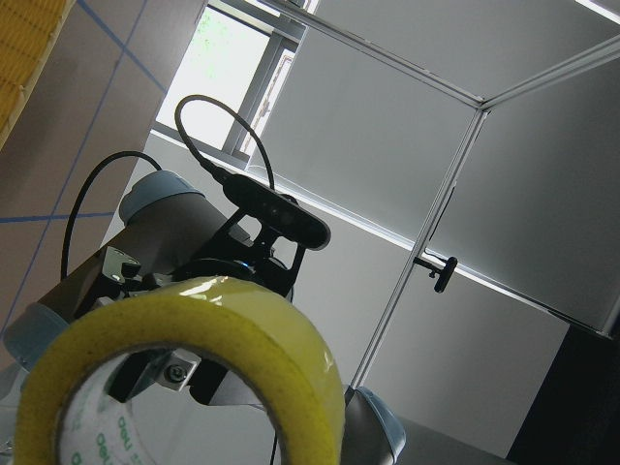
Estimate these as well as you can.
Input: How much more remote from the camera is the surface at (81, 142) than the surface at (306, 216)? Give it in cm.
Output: 63.7 cm
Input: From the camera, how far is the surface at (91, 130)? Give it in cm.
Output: 96.8 cm
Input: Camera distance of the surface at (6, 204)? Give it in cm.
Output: 78.5 cm
